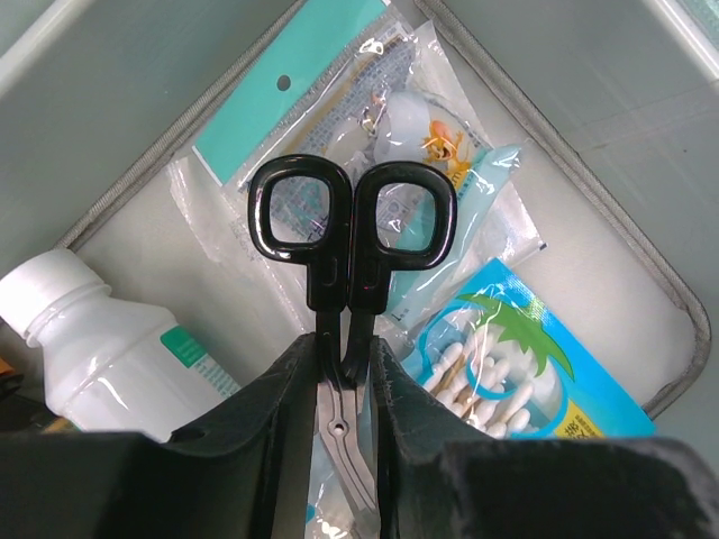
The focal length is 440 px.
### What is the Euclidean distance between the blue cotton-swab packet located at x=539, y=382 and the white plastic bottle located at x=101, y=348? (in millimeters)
149 millimeters

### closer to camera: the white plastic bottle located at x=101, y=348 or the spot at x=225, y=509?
The spot at x=225, y=509

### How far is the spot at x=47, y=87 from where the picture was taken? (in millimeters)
100 millimeters

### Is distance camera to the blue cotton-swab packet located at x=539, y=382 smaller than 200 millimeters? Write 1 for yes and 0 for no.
1

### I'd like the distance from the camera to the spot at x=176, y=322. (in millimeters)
153 millimeters

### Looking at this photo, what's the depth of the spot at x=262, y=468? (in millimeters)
71 millimeters

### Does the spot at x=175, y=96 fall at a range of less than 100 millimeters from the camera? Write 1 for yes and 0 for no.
0

